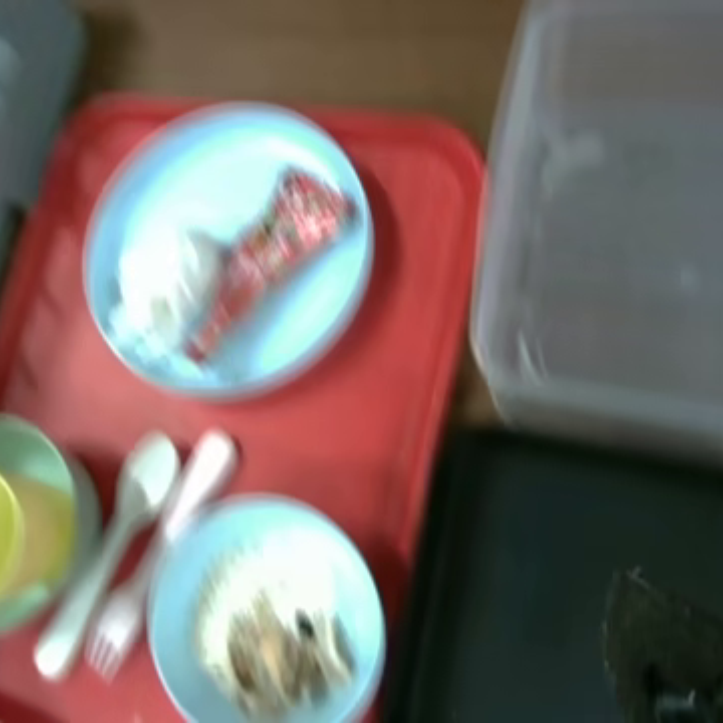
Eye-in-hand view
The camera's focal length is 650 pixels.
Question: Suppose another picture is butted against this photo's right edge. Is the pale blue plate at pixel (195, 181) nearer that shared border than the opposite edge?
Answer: no

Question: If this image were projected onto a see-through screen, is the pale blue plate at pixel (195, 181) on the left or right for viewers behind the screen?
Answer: right

